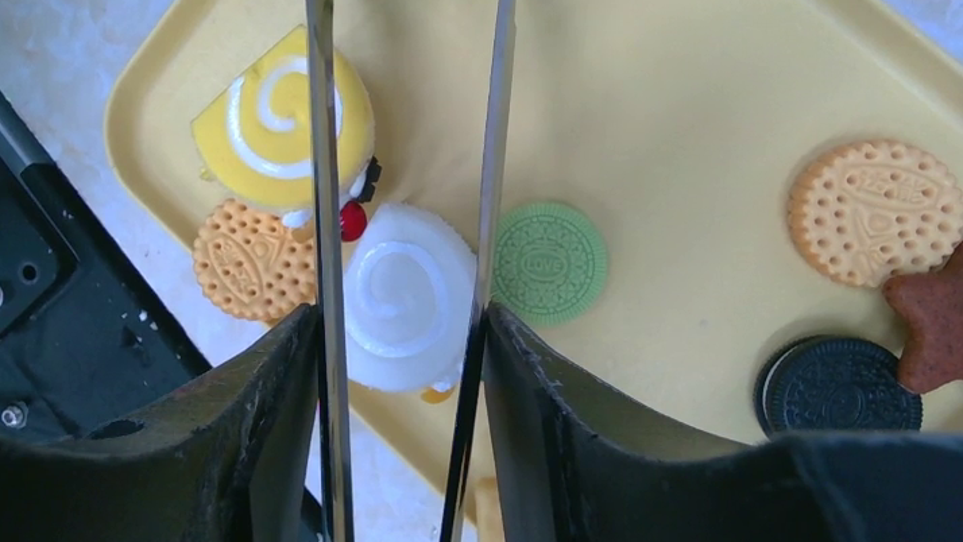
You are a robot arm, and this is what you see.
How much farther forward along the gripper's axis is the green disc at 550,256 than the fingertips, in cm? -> 4.8 centimeters
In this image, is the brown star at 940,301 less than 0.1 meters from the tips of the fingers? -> no
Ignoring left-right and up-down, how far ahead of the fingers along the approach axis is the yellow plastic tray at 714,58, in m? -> 0.094 meters
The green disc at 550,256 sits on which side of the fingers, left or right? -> right
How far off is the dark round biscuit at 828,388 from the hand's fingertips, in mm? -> 146 millimeters
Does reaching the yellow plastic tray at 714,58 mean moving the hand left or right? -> right
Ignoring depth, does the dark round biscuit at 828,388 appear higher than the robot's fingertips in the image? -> no
